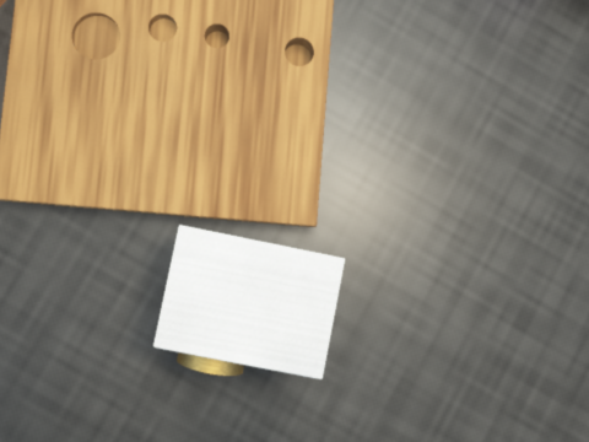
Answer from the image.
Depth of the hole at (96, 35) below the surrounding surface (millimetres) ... 4 mm
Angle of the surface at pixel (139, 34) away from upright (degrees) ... 90°
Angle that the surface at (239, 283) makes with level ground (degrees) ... 0°
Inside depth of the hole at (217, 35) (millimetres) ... 10 mm
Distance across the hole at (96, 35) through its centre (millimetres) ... 25 mm
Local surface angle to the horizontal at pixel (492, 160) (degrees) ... 0°
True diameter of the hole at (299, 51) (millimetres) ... 16 mm
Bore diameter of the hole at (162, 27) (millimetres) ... 15 mm
